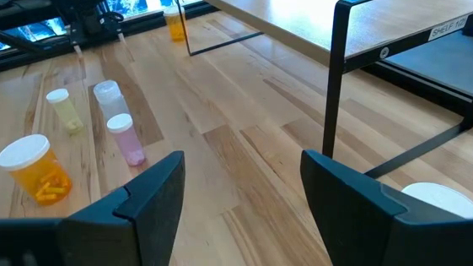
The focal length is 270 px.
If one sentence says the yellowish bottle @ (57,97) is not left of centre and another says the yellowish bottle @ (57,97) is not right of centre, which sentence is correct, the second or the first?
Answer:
the second
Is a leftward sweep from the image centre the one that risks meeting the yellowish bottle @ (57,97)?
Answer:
yes
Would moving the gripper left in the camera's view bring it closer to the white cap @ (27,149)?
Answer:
yes
